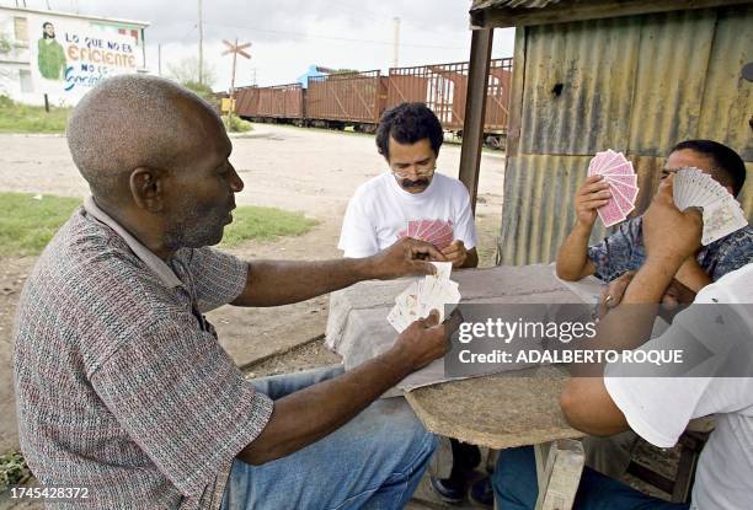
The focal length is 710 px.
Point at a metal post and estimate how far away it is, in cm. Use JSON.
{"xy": [475, 112], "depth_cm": 275.1}
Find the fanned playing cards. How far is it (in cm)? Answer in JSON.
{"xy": [709, 202], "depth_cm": 137.2}
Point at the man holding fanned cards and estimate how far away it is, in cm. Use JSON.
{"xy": [423, 221], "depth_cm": 199.8}
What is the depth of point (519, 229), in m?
2.809
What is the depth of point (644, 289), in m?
1.287
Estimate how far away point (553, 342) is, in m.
1.356
